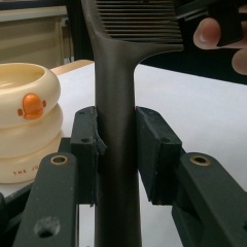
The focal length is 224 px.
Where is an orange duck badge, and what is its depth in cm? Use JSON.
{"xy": [31, 106], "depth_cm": 18.0}
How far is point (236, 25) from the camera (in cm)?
15.9
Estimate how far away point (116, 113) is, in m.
0.09
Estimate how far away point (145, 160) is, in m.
0.08
